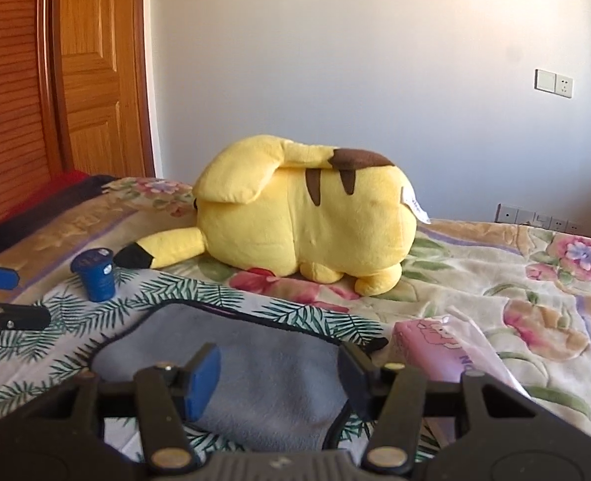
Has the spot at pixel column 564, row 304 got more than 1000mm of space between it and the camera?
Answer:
No.
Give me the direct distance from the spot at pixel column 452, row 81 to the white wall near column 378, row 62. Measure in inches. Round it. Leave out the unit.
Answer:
12
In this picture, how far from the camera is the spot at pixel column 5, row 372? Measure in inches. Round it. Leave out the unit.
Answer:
13
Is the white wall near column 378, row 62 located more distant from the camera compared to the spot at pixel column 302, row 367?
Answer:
Yes.
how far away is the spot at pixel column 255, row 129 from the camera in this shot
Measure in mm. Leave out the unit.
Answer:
1669
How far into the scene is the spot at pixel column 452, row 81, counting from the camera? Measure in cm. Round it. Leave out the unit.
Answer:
127
